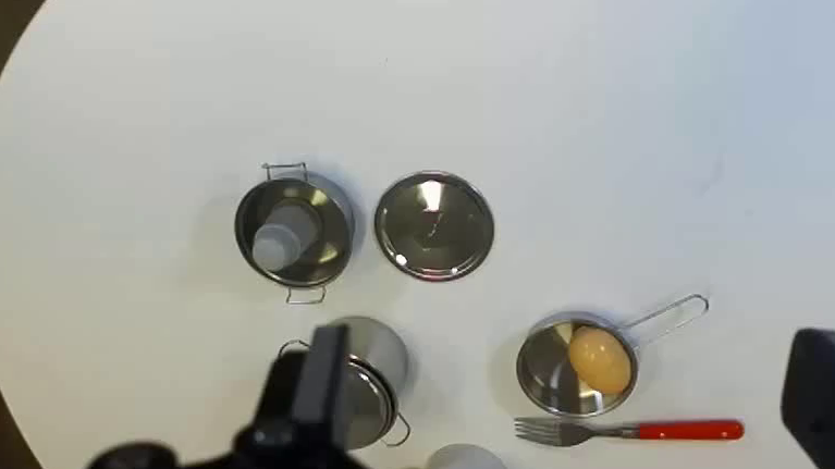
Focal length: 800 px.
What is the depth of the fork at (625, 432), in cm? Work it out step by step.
Real span: about 19.8 cm
Opposite edges: (516, 432), (742, 434)
Span in pixels = sqrt((742 - 516)^2 + (434 - 432)^2) = 226 px
Depth = focal length * real span / span in pixels = 800 * 19.8 / 226 = 70.1 cm
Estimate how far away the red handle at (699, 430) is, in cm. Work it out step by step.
Real span: about 8.9 cm
Opposite edges: (637, 430), (744, 430)
Span in pixels = 744 - 637 = 107 px
Depth = focal length * real span / span in pixels = 800 * 8.9 / 107 = 66.5 cm
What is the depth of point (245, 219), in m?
0.694
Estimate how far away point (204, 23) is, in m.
0.641
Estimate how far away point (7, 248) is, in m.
0.794
